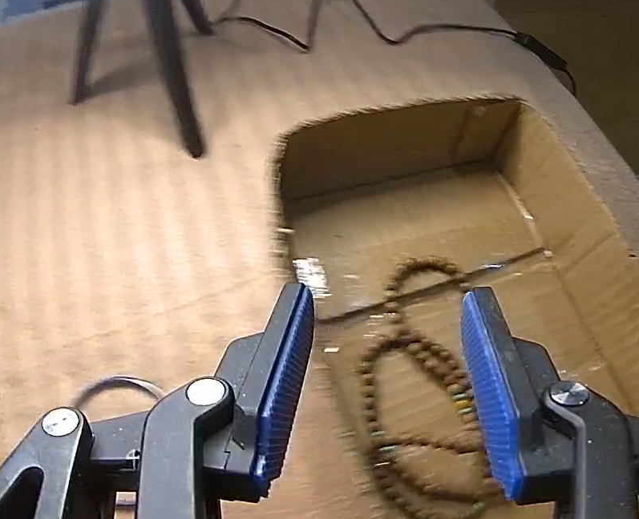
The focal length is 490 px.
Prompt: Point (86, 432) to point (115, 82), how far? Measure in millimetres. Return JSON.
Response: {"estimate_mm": 340}

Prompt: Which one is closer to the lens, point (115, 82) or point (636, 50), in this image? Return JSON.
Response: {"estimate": "point (115, 82)"}

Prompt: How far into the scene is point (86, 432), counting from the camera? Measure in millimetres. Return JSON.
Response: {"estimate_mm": 76}

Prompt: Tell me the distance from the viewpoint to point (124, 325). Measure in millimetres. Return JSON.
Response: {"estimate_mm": 262}

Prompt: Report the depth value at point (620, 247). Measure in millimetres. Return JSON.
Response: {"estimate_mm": 235}

